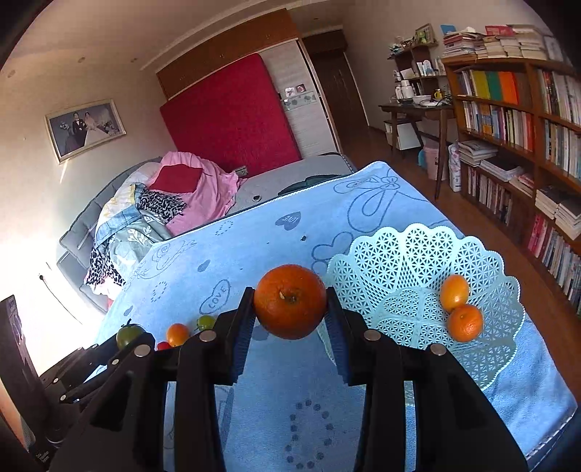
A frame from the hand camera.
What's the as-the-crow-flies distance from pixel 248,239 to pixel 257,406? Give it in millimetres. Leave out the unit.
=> 359
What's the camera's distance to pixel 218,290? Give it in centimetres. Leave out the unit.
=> 38.4
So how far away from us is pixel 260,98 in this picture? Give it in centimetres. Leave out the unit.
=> 259.3
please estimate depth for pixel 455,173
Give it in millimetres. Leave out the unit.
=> 1400
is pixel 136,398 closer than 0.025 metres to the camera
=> no
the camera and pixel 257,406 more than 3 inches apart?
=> yes
